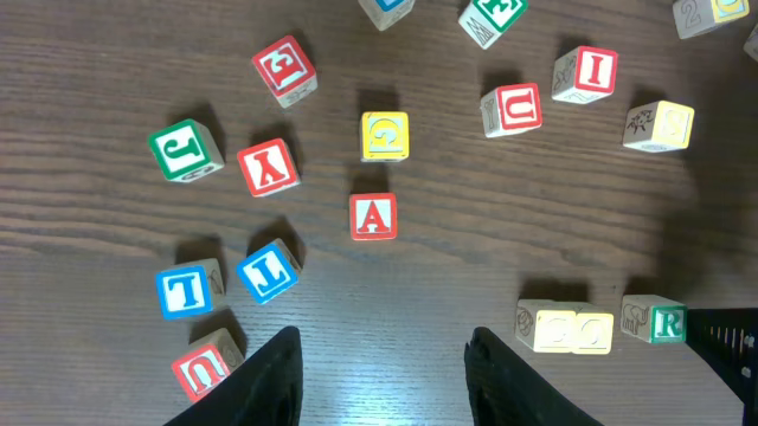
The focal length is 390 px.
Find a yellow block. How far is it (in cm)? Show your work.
Location: (385, 137)
Opposite edges: (385, 113), (385, 160)
Apparent size = 160 - 113 = 47 px
Real size: about 3.1 cm
Distance = focal length * real size / apparent size = 390 * 3.1 / 47 = 25.7 cm
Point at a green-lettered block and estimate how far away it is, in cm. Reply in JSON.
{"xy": [654, 315], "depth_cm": 28.1}
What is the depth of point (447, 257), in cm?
29.2
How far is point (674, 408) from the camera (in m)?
0.322
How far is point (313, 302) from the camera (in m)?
0.281
